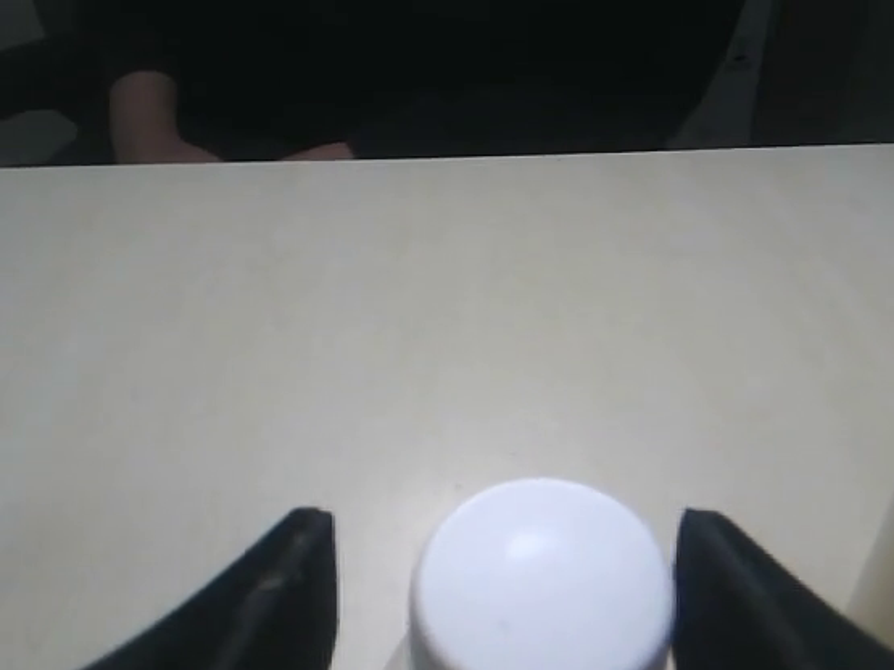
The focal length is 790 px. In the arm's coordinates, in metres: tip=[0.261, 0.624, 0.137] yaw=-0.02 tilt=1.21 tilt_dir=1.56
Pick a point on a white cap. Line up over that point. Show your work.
White cap: at (540, 604)
Going straight down, the gripper lands at: (509, 563)
Offset right in the picture ≈ 0.004 m
Offset up in the picture ≈ -0.008 m
Picture right, in the arm's axes = (cos(yaw), sin(yaw)) = (cos(-0.02), sin(-0.02)) = (1.000, -0.020)
Picture up, in the arm's axes = (-sin(yaw), cos(yaw)) = (0.020, 1.000)
Move = offset right * picture right + offset up * picture up = 0.004 * (1.000, -0.020) + (-0.008) * (0.020, 1.000) = (0.004, -0.008) m
New position = tip + move = (0.261, 0.624) + (0.004, -0.008) = (0.265, 0.616) m
Distance to move = sqrt(0.004^2 + (-0.008)^2) = 0.009 m
Lined up before moving (within 0.02 m)? 0.009 < 0.02, so yes
